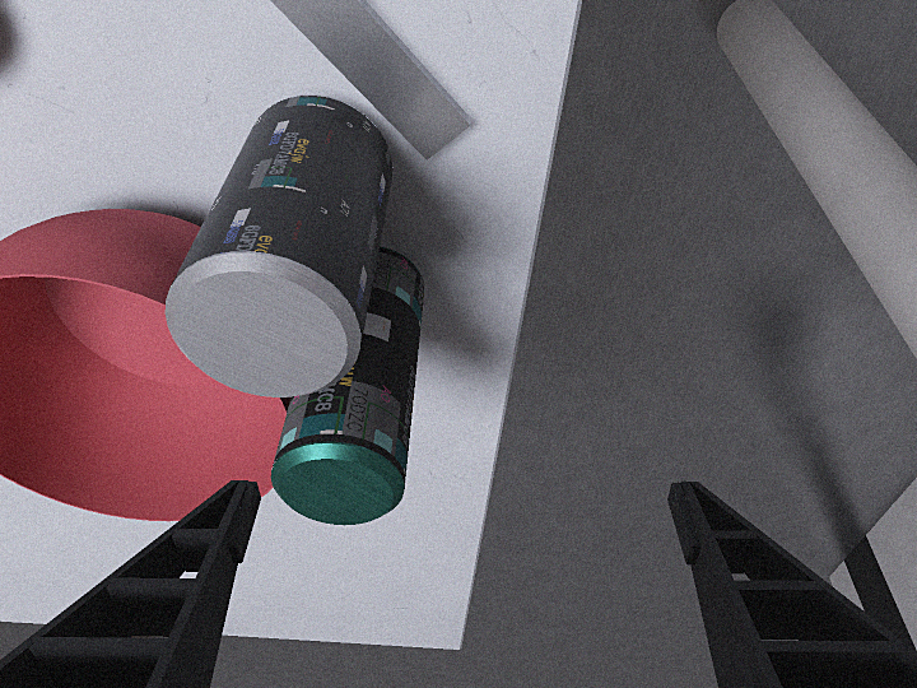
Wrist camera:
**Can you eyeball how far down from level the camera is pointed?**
~47°

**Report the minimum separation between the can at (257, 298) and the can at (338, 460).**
~14mm

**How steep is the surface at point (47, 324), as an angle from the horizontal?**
~56°

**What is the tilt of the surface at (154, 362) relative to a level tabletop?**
~0°

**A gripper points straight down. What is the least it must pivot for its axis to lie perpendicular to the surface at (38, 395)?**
~72°

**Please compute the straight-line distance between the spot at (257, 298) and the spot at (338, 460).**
~72mm

